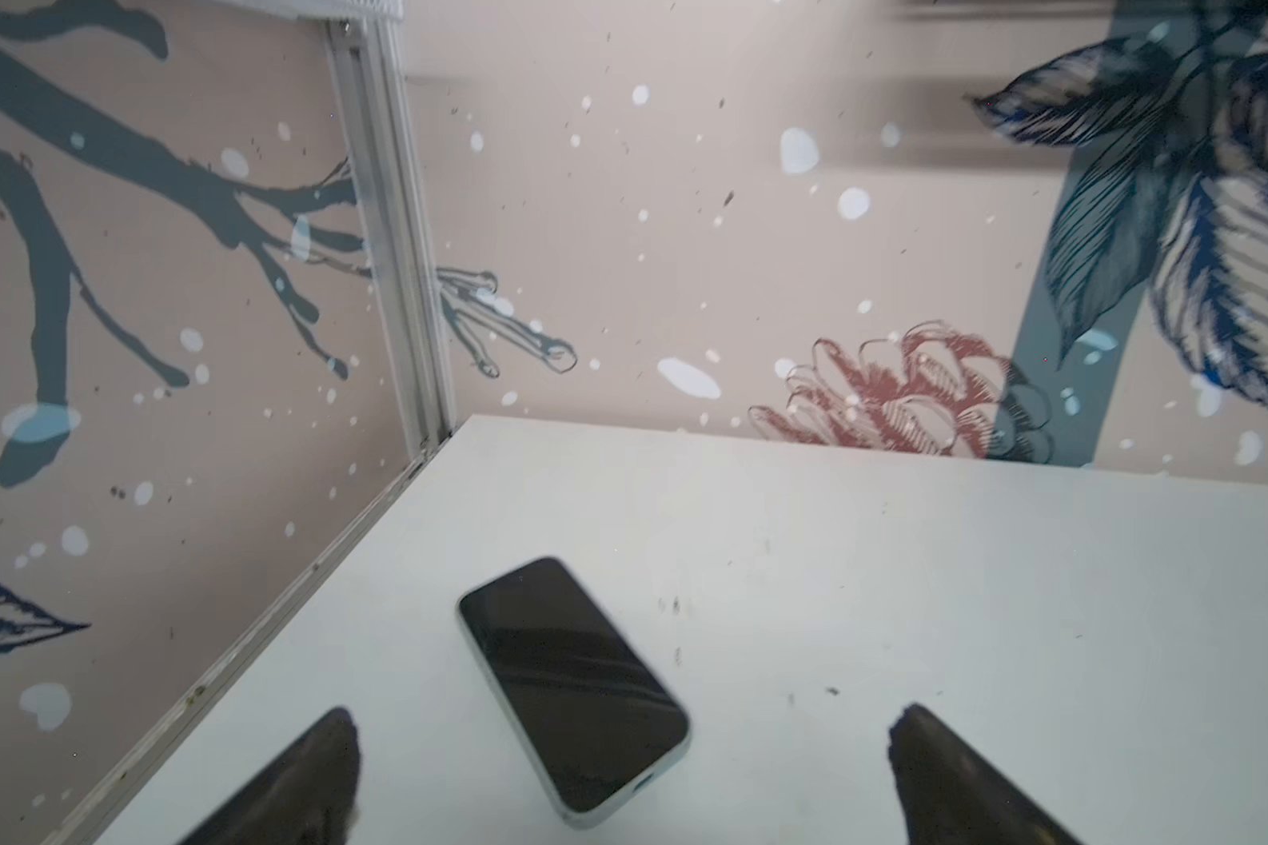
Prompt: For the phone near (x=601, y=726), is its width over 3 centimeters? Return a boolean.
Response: True

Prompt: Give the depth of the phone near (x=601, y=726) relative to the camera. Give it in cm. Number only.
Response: 26.2

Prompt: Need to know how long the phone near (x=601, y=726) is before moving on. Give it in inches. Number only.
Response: 5.7

